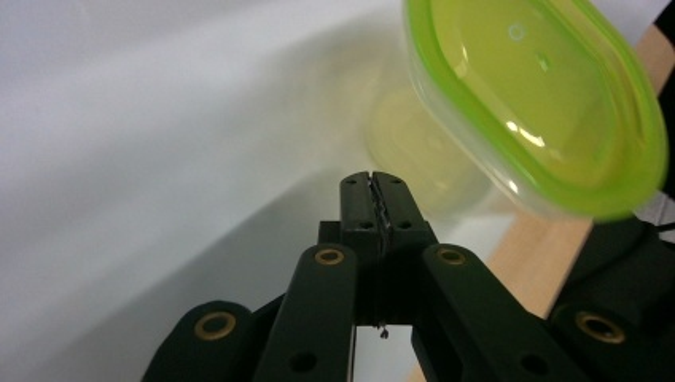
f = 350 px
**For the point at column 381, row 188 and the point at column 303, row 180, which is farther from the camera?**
The point at column 303, row 180

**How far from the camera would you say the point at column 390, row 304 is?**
About 83 millimeters

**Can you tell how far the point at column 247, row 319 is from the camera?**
About 60 millimeters

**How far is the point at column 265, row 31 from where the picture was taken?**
About 150 millimeters

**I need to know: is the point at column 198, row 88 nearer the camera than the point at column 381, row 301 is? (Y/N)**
N

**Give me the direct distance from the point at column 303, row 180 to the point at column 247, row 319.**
About 77 millimeters

